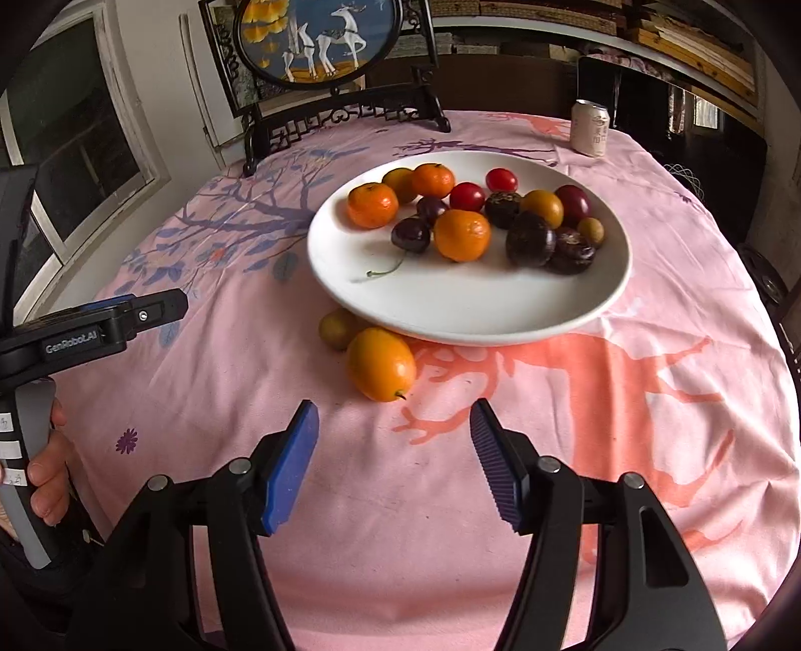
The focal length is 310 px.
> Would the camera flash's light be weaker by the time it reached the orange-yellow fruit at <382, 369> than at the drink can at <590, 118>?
No.
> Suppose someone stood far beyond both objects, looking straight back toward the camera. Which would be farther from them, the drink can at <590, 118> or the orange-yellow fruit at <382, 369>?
The orange-yellow fruit.
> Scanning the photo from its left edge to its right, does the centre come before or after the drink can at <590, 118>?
Before.
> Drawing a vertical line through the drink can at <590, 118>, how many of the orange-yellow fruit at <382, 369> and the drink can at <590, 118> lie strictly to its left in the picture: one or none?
One.
